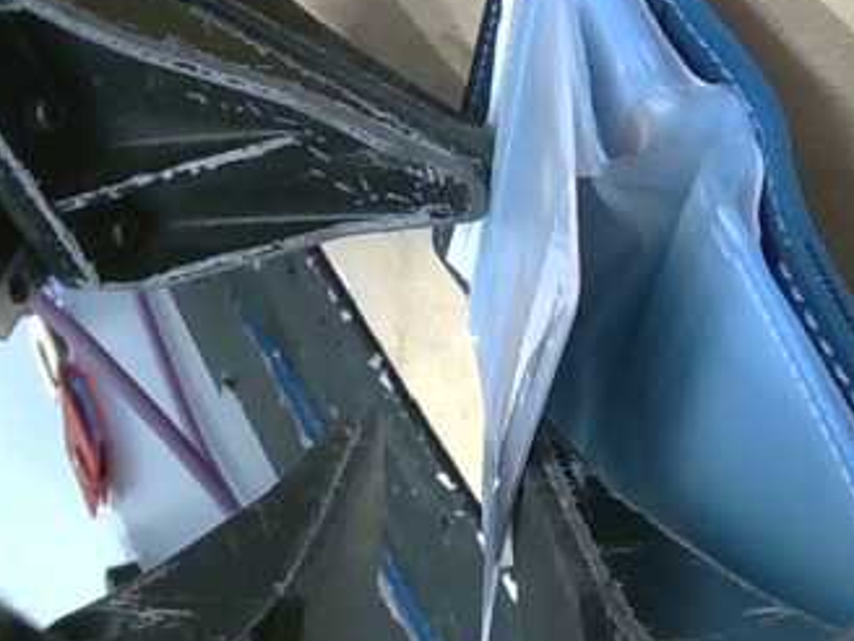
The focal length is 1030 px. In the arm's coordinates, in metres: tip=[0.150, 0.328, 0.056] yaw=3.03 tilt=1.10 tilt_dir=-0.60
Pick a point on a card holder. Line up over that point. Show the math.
Card holder: pixel (665, 313)
Going straight down, the gripper lands at: (674, 362)
Error right in the image: about 0.017 m
Error up in the image: about 0.021 m
Image right, in the arm's axes = (cos(yaw), sin(yaw)) = (cos(3.03), sin(3.03)) = (-0.994, 0.111)
Image up, in the arm's axes = (-sin(yaw), cos(yaw)) = (-0.111, -0.994)
Move = error right * image right + error up * image up = 0.017 * (-0.994, 0.111) + 0.021 * (-0.111, -0.994) = (-0.019, -0.019) m
Goal = tip + move = (0.150, 0.328) + (-0.019, -0.019) = (0.131, 0.309) m
Length of the move = sqrt((-0.019)^2 + (-0.019)^2) = 0.027 m
Lined up before the move (within 0.02 m)? 0.027 >= 0.02, so no
